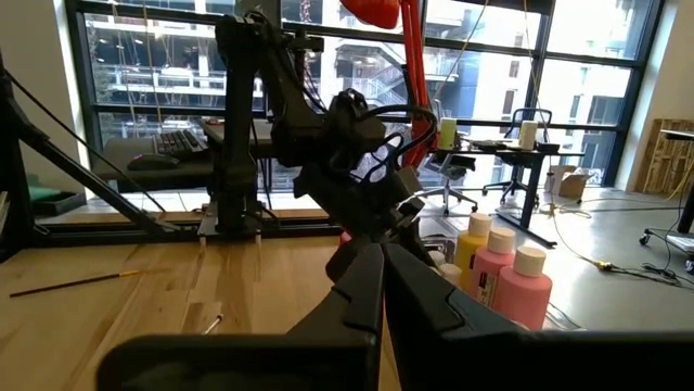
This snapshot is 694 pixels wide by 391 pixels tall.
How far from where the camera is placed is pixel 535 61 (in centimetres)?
383.3

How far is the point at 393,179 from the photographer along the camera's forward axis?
0.39 m

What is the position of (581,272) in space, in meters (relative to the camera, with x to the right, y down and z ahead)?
(1.612, 0.541, 2.472)

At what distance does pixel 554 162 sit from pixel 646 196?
165.6cm

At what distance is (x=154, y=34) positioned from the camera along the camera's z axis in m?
3.08

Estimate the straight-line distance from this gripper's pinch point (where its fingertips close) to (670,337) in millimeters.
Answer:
77

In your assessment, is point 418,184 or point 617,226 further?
point 617,226

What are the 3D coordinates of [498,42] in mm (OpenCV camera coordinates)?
(1507, -1601, 3660)

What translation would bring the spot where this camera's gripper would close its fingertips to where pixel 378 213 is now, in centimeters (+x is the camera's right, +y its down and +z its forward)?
(1.8, 0.2, 29.9)

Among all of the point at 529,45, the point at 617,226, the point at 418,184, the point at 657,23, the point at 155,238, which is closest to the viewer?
the point at 418,184

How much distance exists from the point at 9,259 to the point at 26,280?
0.10 m

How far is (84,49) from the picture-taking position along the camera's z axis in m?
2.99

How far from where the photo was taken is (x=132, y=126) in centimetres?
325.3

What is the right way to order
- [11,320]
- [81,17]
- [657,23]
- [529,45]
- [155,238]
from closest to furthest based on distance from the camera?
1. [11,320]
2. [155,238]
3. [81,17]
4. [529,45]
5. [657,23]

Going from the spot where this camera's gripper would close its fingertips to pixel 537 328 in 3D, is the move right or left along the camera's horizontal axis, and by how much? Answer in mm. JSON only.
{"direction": "right", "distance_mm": 171}

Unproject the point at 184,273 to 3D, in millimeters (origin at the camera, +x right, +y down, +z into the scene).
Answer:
(-285, 130, 586)

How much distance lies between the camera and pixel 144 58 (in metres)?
3.12

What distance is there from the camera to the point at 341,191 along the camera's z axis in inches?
16.32

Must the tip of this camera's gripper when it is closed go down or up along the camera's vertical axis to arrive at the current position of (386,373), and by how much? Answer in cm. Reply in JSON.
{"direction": "down", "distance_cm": 18.5}

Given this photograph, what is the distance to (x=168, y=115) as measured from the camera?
329.3 centimetres

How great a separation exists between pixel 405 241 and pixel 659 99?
5.42m

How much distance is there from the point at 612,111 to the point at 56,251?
537.8 cm

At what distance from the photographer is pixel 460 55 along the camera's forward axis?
3517 mm

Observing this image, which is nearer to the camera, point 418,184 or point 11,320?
point 418,184

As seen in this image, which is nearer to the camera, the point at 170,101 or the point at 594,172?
the point at 170,101

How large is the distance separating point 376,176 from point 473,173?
142.88 inches

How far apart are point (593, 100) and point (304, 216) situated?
4671mm
